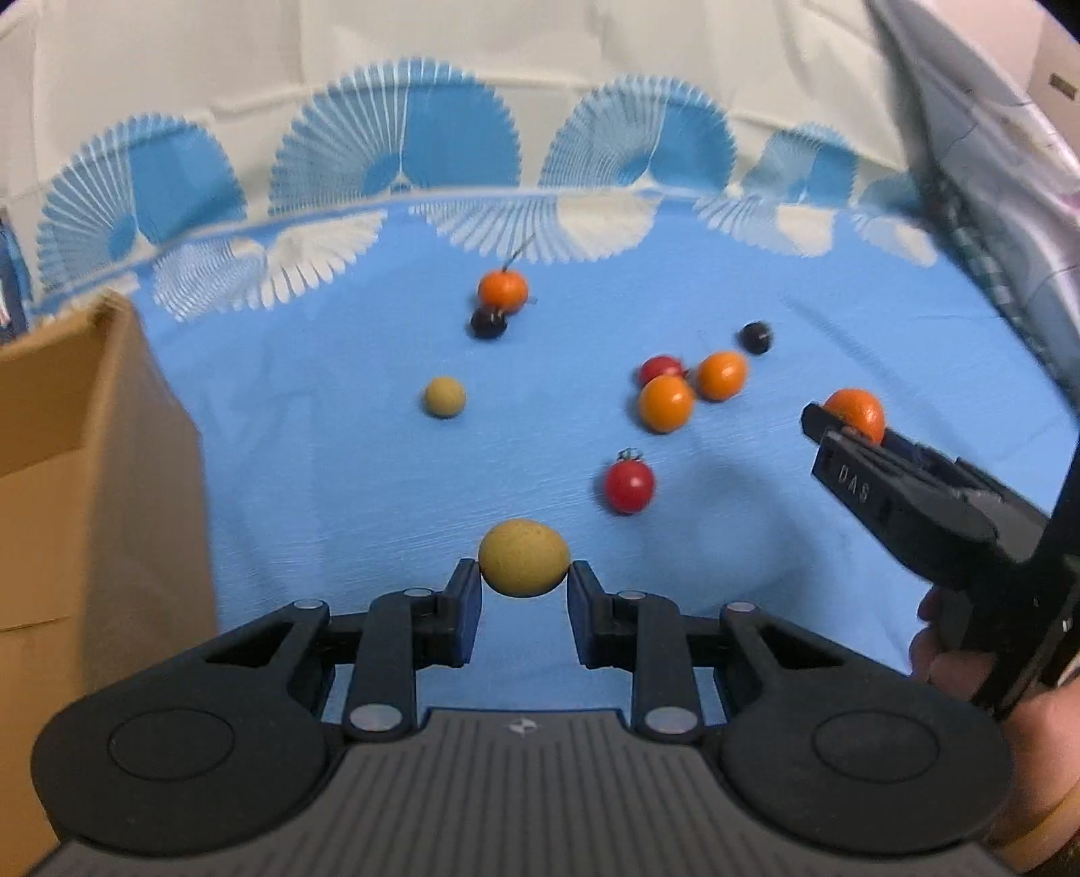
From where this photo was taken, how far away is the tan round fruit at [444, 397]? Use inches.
That's 12.7 in.
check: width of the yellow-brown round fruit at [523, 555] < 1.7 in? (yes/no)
yes
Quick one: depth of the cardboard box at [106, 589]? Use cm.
I'd say 13.5 cm.
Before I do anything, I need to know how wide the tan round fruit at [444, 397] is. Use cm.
Close to 2.7 cm.
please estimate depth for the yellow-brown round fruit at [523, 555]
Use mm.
The camera is 142 mm from the yellow-brown round fruit at [523, 555].
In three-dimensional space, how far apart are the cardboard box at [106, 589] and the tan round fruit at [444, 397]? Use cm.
Estimated: 23.3 cm.
